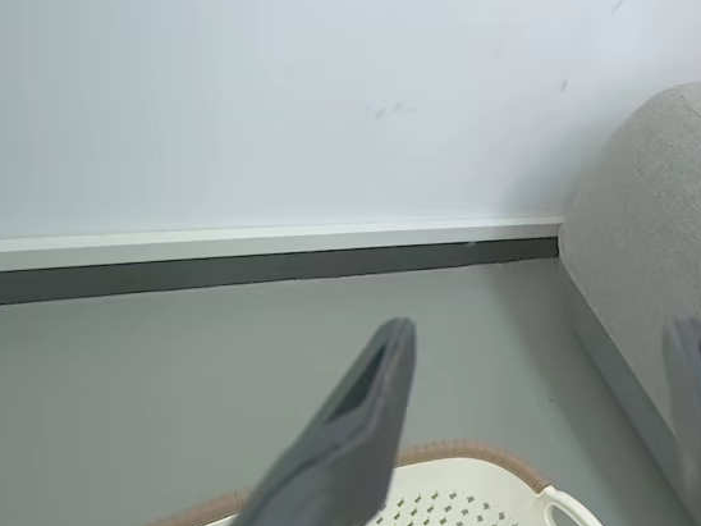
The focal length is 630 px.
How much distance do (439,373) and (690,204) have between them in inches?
11.93

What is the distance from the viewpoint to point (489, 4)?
573 mm

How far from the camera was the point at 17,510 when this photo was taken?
1.618 feet

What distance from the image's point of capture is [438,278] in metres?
0.749

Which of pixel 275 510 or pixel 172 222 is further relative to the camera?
pixel 172 222

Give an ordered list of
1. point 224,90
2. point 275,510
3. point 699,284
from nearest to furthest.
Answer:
point 275,510 < point 699,284 < point 224,90

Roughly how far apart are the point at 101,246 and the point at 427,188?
31.0 cm

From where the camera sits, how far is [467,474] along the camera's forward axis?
0.424 m

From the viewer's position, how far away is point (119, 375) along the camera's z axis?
1.938 ft

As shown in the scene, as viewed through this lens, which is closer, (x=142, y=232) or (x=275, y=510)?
(x=275, y=510)

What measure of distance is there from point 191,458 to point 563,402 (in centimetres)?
36.2

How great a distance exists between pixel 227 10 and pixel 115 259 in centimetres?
24.0

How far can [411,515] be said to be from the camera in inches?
17.38

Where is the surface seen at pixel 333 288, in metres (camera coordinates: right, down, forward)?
(-0.017, 0.028, 0.711)

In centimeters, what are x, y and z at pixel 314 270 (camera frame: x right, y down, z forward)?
(-3.6, 0.9, 71.2)

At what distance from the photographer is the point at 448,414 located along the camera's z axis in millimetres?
605

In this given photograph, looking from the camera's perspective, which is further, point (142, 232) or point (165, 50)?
point (142, 232)

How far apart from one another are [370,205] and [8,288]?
32.6 centimetres

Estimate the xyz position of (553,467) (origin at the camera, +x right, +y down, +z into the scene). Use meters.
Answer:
(0.192, 0.200, 0.569)

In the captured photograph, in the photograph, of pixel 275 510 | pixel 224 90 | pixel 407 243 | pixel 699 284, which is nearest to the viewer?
pixel 275 510

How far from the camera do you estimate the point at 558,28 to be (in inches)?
23.81

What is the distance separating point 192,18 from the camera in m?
0.526

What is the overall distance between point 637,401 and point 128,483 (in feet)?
1.428
